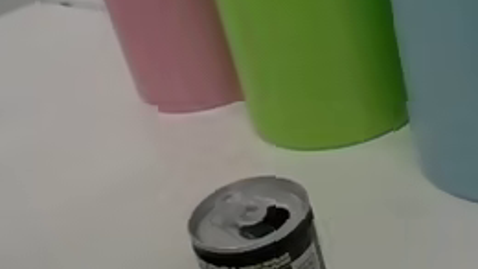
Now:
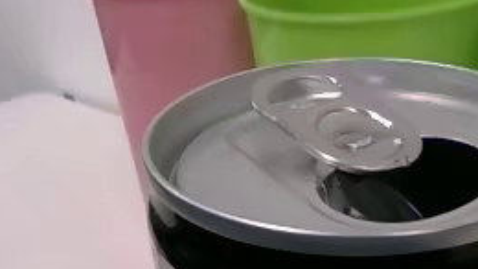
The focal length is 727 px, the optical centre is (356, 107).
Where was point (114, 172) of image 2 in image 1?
[104, 54]
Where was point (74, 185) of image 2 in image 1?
[70, 65]
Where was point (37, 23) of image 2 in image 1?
out of view
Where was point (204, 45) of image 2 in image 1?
out of view
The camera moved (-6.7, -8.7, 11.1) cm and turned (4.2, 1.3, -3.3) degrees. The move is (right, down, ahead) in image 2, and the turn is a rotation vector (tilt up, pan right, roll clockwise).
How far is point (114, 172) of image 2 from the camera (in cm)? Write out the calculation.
In image 1: (104, 54)
Lens distortion: small
Corrected for the turn = (104, 54) rotated by (-4.2, -1.3, 3.3) degrees = (88, 92)
Disparity in y = 92 - 172 = -80 px
Pixels from centre = 92 - 107 = -15 px
Depth = (focal length * move down - pixels from centre * move ahead) / disparity = (727 * (-8.7) - (-15) * 11.1) / (-80) = (-6324.9 - (-166.5)) / (-80) = -6158.4 / (-80) = 77.0 cm
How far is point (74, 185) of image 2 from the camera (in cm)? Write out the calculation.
In image 1: (70, 65)
Lens distortion: small
Corrected for the turn = (70, 65) rotated by (-4.2, -1.3, 3.3) degrees = (53, 101)
Disparity in y = 101 - 185 = -84 px
Pixels from centre = 101 - 107 = -6 px
Depth = (focal length * move down - pixels from centre * move ahead) / disparity = (727 * (-8.7) - (-6) * 11.1) / (-84) = (-6324.9 - (-66.6)) / (-84) = -6258.3 / (-84) = 74.5 cm
